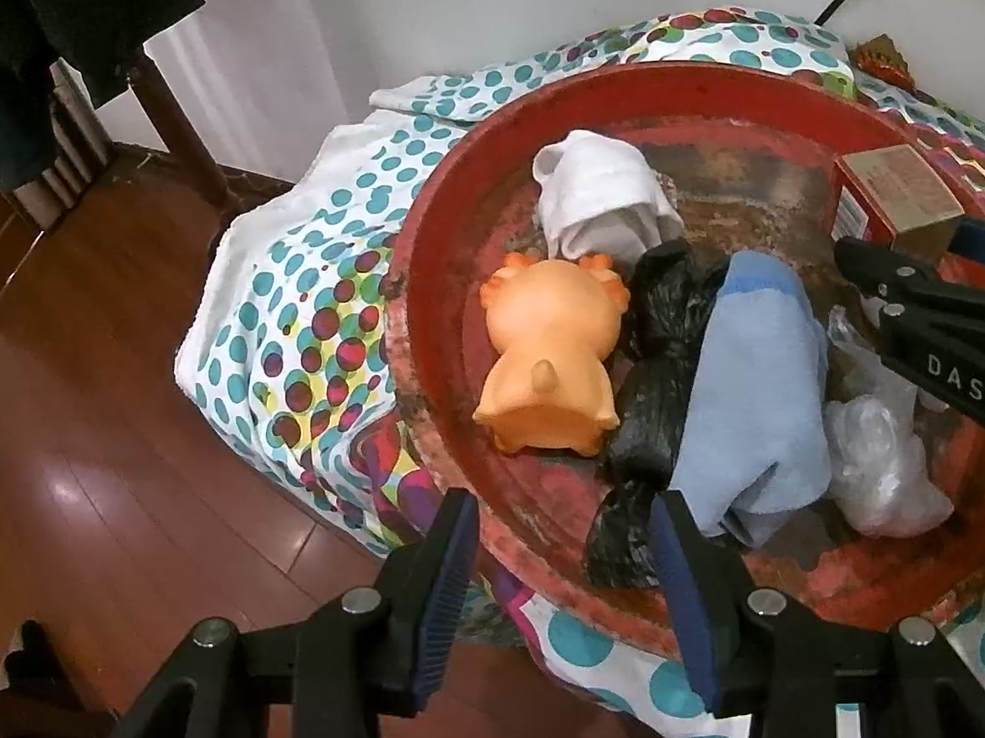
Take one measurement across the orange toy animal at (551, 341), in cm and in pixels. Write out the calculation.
Real size ≈ 7.1 cm
Endpoints: (546, 448), (555, 259)
Size in the image = √((555 − 546)² + (448 − 259)²) = 189 px
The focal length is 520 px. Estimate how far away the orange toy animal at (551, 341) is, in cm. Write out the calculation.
Distance = focal length × real size / size in the image = 520 × 7.1 / 189 = 19.5 cm
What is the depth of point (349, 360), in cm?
36.1
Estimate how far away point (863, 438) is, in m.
0.159
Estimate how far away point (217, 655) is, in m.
0.057
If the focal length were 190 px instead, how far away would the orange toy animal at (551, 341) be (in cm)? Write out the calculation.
Distance = focal length × real size / size in the image = 190 × 7.1 / 189 = 7.1 cm
